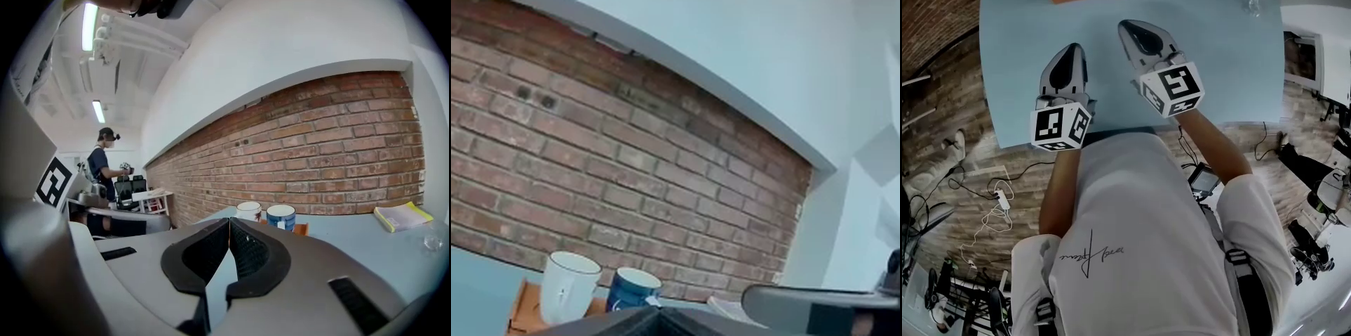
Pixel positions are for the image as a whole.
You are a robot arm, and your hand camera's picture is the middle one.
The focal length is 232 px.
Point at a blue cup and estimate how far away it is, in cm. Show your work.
Location: (630, 287)
Endpoints: (610, 287), (657, 296)
Size in pixels = √((657 - 610)² + (296 - 287)²) = 48 px
Real size ≈ 6.8 cm
Depth = focal length × real size / size in pixels = 232 × 6.8 / 48 = 32.9 cm
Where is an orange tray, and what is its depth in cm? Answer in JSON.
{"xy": [525, 305], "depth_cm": 29.1}
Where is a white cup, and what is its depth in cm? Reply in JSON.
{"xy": [567, 284], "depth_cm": 26.9}
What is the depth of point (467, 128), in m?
0.488
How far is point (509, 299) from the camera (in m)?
0.396
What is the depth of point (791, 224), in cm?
90.9
